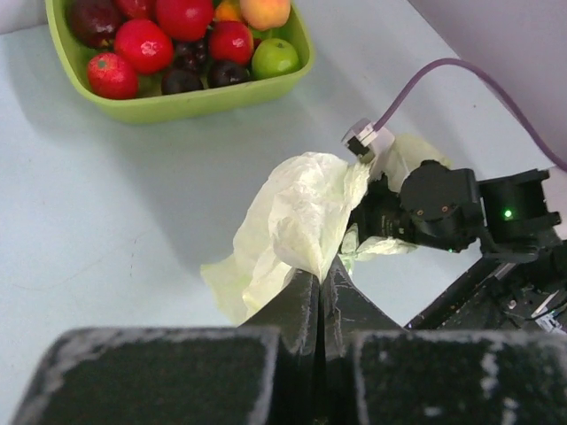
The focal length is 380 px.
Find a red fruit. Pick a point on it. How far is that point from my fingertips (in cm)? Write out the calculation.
Where the fingertips would meet: pixel (323, 262), depth ≈ 14.9 cm
Red fruit: pixel (143, 46), depth ≈ 55.1 cm
Forward = object depth - fingertip depth = 55.1 - 14.9 = 40.2 cm
Right of the fingertips ≈ -26.6 cm
Down from the fingertips ≈ -26.2 cm
Straight-line distance = sqrt(forward^2 + right^2 + down^2) = sqrt(40.2^2 + (-26.6)^2 + (-26.2)^2) = 54.9 cm
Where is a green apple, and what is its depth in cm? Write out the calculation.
Pixel: (276, 57)
Edge pixels: (251, 62), (296, 52)
Size in the image = sqrt((296 - 251)^2 + (62 - 52)^2) = 46 px
Physical size ≈ 7.4 cm
Depth = focal length * physical size / size in the image = 380 * 7.4 / 46 = 61.1 cm
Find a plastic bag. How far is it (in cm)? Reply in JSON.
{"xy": [292, 234], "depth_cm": 12.1}
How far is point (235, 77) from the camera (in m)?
0.583
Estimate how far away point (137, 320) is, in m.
0.469
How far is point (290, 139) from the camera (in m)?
0.630
